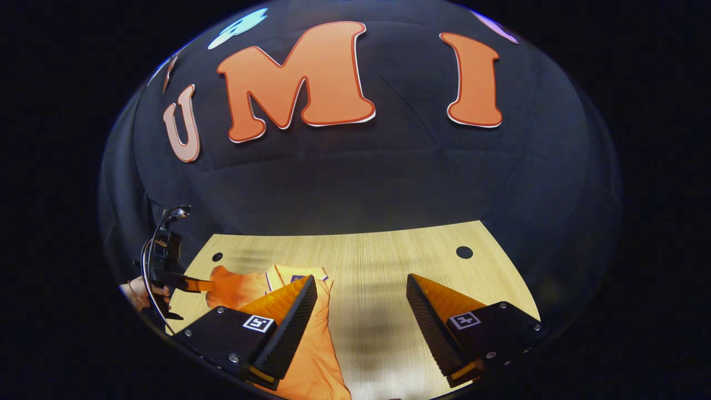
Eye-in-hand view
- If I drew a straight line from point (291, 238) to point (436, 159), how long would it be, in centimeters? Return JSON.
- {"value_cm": 52.1}
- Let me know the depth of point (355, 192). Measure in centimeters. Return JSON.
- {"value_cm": 45.3}
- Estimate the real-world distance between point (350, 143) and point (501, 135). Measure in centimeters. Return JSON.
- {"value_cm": 37.2}
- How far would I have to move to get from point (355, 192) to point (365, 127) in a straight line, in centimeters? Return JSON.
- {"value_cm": 18.9}
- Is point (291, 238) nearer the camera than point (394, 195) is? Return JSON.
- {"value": false}
